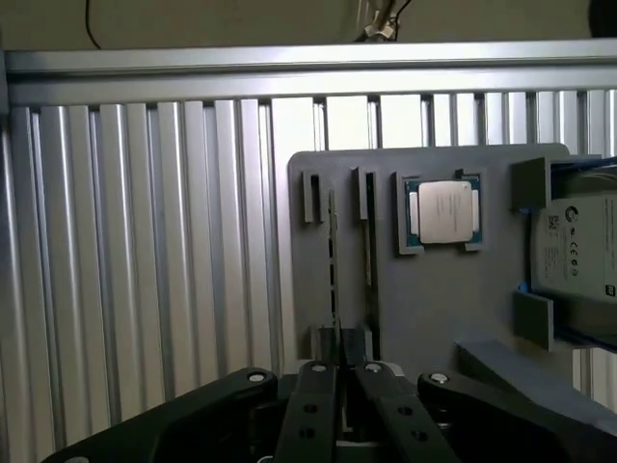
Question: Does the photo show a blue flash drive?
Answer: No.

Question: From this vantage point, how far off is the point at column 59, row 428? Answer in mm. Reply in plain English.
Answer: 272 millimetres from the camera.

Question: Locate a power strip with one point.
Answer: I can't see the power strip here.

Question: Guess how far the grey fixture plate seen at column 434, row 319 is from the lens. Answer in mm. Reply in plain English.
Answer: Maybe 275 millimetres.

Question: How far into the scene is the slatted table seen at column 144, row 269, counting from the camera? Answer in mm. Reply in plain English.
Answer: Maybe 269 millimetres.

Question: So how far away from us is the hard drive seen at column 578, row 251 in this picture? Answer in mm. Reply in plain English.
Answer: Roughly 226 millimetres from the viewpoint.

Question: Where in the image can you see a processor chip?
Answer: column 446, row 211

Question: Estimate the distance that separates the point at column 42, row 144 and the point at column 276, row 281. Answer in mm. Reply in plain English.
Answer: The distance is about 189 millimetres.

